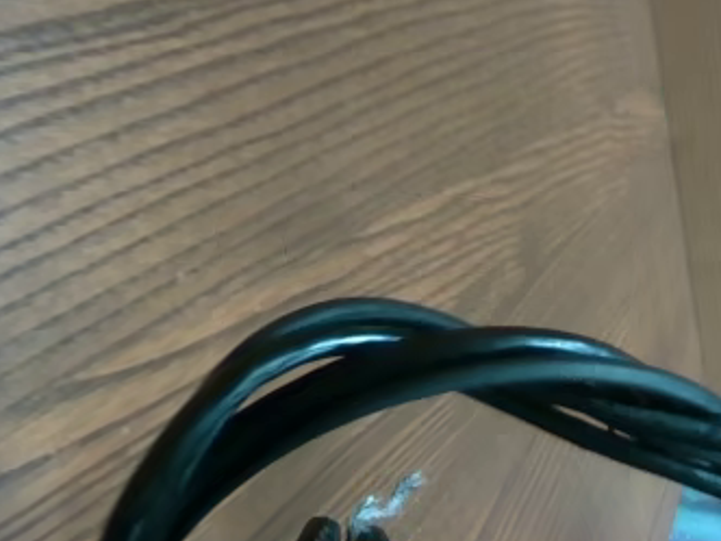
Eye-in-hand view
Question: How far away does pixel column 279, row 16 sit from the point where this was shot?
[1] 49 cm
[2] 94 cm
[3] 26 cm
Answer: [3]

Question: So how far away from us is pixel column 433, row 529 in this picture?
[1] 19 cm
[2] 31 cm
Answer: [2]

Question: I need to know which is nearer the camera, pixel column 242, row 51 or pixel column 66, row 214.
[1] pixel column 66, row 214
[2] pixel column 242, row 51
Answer: [1]

Question: Find which of pixel column 55, row 250 and pixel column 446, row 194 lies farther from the camera.
[1] pixel column 446, row 194
[2] pixel column 55, row 250
Answer: [1]

Question: Pixel column 463, row 120 is how far from the camera?
[1] 148 cm
[2] 75 cm
[3] 38 cm
[4] 292 cm
Answer: [3]

Question: How far does pixel column 446, row 194 sit from pixel column 463, row 120?
[1] 2 cm
[2] 5 cm
Answer: [2]

Question: Q: distance between pixel column 433, row 529 and pixel column 55, row 250?
[1] 21 cm
[2] 41 cm
[3] 11 cm
[4] 80 cm
Answer: [1]

Question: I'd like to know the distance between pixel column 242, row 51 and pixel column 279, row 16. A rough figure will do.
Answer: 3 cm

